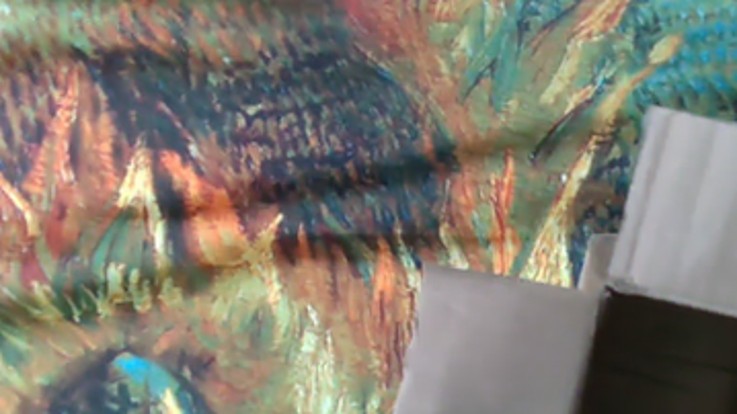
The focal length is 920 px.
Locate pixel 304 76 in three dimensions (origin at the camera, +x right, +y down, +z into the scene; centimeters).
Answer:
(-2.9, -5.9, 42.1)

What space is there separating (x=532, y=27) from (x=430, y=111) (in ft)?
0.188

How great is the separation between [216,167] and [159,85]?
48mm

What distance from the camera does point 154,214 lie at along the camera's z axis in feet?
1.452

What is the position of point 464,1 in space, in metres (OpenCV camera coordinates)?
(0.042, -0.090, 0.400)

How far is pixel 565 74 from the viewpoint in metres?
0.391

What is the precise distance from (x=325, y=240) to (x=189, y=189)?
0.226ft

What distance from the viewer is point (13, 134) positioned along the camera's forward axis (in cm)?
45.9

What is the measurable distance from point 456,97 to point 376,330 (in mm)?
111

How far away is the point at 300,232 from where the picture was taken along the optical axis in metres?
0.427

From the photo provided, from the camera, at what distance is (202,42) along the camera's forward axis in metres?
0.432

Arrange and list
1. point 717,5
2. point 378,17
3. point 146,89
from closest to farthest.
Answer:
point 717,5
point 378,17
point 146,89

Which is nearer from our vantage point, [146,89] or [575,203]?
[575,203]

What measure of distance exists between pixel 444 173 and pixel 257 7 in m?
0.115

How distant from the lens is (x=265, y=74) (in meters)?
0.426

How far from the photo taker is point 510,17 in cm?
39.5

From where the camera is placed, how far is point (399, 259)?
1.360 feet

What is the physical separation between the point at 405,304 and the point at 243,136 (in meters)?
0.107

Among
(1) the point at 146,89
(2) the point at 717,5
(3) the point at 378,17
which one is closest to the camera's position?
(2) the point at 717,5

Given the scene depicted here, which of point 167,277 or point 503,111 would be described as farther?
point 167,277

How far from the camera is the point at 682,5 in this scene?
377 mm

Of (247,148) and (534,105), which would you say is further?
(247,148)

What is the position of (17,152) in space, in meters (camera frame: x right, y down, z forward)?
(-0.169, -0.027, 0.460)
